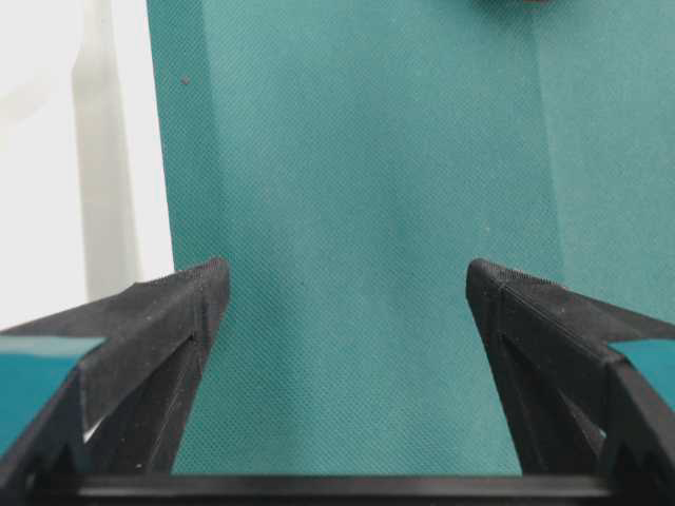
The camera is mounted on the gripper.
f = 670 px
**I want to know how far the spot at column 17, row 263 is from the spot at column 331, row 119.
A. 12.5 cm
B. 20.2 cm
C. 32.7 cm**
A

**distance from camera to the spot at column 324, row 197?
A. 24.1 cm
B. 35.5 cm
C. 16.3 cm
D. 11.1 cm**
A

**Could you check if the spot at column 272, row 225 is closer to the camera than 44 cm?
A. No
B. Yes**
B

